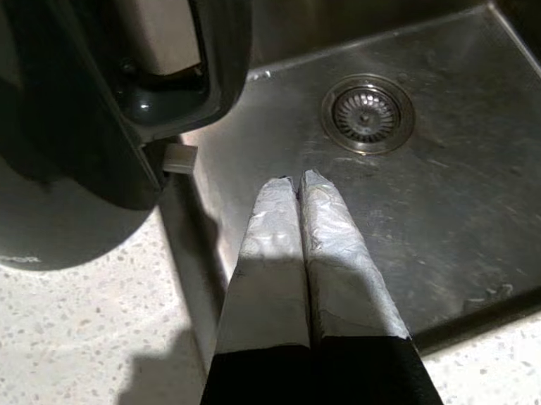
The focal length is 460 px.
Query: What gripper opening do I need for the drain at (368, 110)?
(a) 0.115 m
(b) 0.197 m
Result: a
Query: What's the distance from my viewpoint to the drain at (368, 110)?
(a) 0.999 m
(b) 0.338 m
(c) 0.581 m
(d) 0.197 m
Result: c
